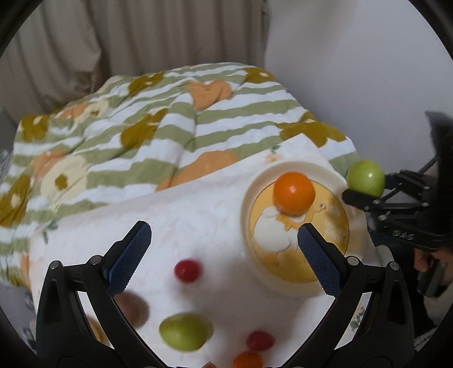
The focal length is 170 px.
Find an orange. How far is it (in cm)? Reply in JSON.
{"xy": [293, 189], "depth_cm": 20.4}
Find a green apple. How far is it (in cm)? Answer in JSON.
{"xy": [365, 178], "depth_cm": 14.4}
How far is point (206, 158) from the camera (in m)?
0.500
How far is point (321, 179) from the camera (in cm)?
25.2
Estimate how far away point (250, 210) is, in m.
0.232
